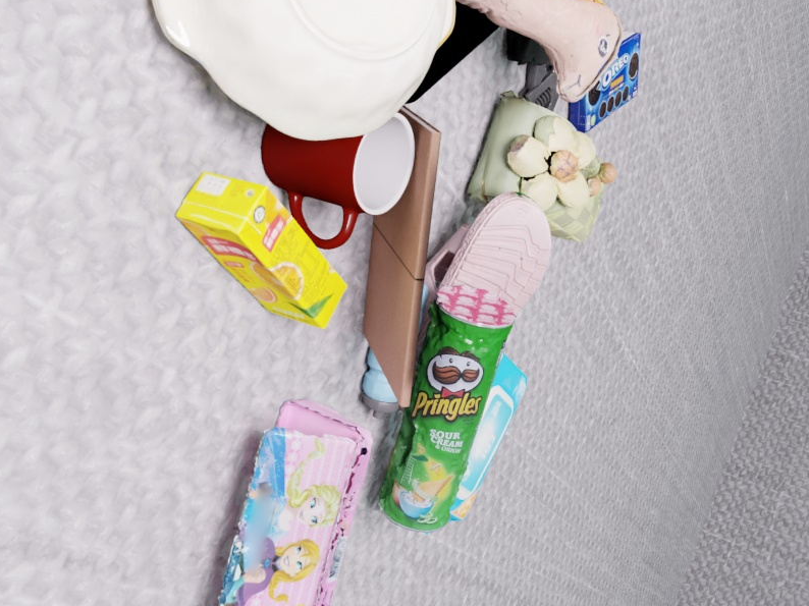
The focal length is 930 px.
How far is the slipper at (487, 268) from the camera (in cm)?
88.2
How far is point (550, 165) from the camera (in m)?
0.876
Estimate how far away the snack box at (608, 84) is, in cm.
111.1
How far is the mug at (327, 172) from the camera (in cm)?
66.4
